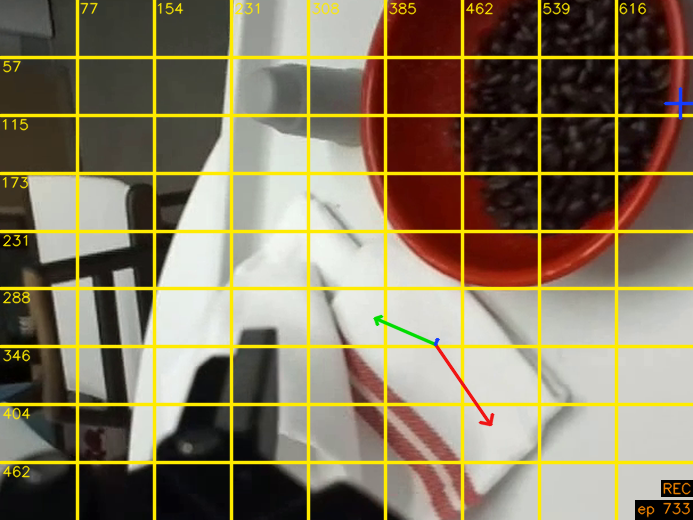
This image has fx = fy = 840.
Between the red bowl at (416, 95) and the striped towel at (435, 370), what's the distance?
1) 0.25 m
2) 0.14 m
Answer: 2
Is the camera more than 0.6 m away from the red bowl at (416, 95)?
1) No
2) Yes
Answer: 1
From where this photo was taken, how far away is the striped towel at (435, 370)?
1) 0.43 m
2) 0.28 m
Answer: 1
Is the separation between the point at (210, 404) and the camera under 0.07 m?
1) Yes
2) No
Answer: 2
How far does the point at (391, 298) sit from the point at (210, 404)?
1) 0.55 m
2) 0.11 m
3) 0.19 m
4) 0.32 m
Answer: 4
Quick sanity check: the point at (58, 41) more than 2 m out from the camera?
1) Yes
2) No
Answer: 1
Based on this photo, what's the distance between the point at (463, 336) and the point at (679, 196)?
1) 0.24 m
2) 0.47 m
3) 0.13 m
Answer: 3
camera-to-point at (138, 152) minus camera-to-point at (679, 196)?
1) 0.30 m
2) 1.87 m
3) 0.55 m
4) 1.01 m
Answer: 2
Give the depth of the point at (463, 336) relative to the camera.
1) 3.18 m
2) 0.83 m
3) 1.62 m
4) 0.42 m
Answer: 4
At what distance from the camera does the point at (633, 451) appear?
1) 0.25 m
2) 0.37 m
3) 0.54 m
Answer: 2
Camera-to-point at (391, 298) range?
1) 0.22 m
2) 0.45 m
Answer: 2
